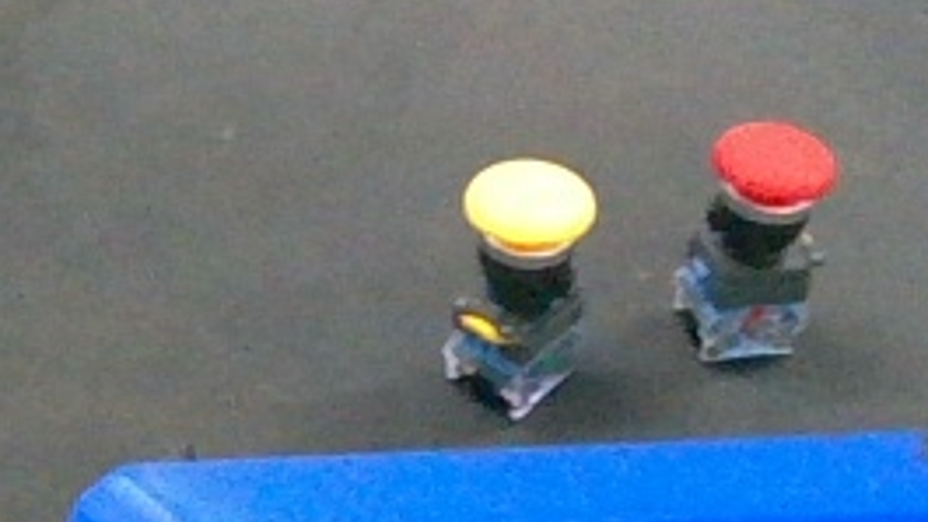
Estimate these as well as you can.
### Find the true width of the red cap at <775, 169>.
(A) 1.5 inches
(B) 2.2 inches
A

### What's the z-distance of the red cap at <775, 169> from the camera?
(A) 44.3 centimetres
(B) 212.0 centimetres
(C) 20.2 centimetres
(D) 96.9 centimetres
A

